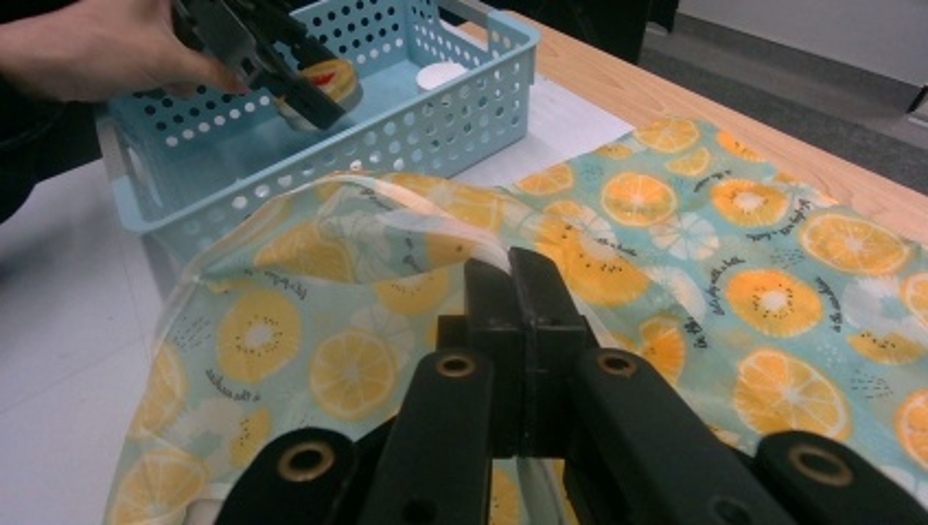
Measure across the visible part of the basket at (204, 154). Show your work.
Physical size ≈ 29.2 cm
Edge pixels: (109, 177), (537, 40)
Size in the image = √((537 - 109)² + (177 - 40)²) = 449 px
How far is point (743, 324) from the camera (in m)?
0.26
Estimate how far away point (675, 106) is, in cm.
43.6
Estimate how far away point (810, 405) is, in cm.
23.0
